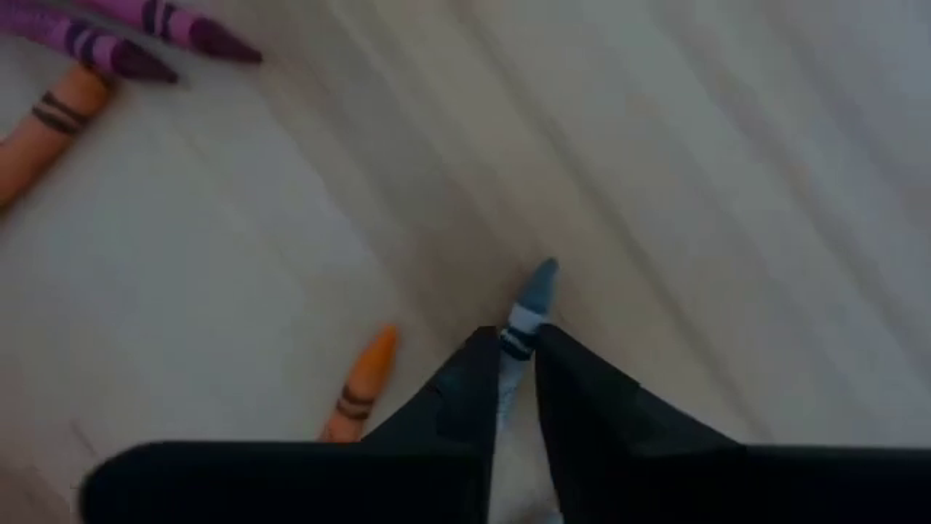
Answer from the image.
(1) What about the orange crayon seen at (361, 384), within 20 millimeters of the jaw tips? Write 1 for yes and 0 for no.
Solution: 0
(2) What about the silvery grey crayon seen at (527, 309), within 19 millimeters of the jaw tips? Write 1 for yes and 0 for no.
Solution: 1
